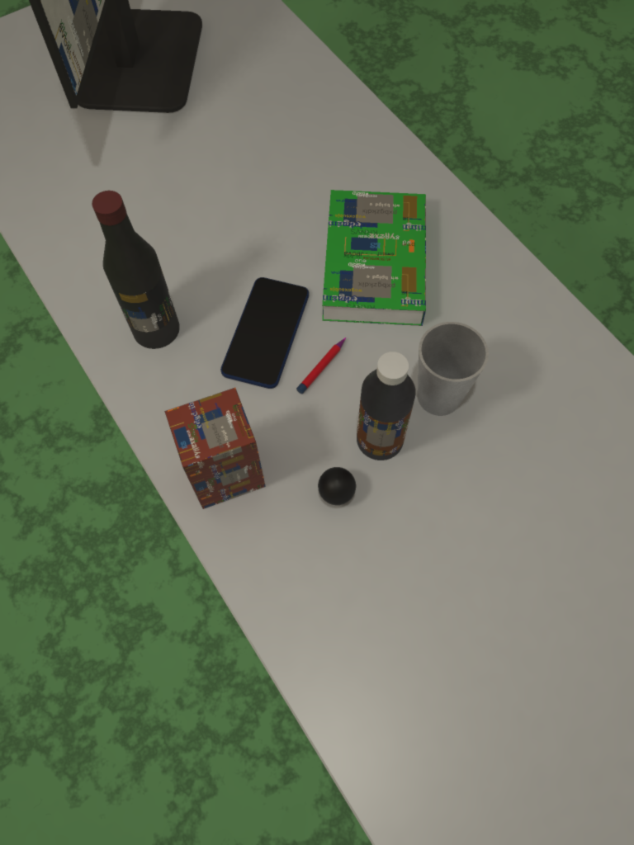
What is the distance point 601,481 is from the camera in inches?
32.61

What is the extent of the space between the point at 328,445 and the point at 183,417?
0.197 m

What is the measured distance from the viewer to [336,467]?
80.2 cm

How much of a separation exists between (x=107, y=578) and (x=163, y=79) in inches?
36.28

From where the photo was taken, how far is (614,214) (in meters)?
1.825

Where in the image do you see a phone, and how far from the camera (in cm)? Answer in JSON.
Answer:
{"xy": [265, 332], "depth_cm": 90.7}

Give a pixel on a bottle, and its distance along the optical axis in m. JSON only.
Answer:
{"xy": [385, 408], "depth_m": 0.725}

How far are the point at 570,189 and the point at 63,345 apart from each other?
1.327 meters

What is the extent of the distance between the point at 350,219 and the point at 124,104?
412mm

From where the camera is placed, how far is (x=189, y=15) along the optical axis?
1.160m

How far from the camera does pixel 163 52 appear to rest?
112.3cm

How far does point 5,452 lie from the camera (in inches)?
61.44

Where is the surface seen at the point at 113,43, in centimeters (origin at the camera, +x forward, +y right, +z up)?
(107.3, -30.3, 56.4)

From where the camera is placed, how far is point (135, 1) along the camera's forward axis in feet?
3.906

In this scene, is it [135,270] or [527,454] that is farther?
[527,454]

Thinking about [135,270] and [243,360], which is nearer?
[135,270]

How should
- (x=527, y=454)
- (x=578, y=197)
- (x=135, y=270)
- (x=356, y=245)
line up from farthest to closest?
(x=578, y=197)
(x=356, y=245)
(x=527, y=454)
(x=135, y=270)

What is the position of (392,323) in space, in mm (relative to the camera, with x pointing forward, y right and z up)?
(920, 96, 127)

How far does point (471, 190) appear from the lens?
1.862 m
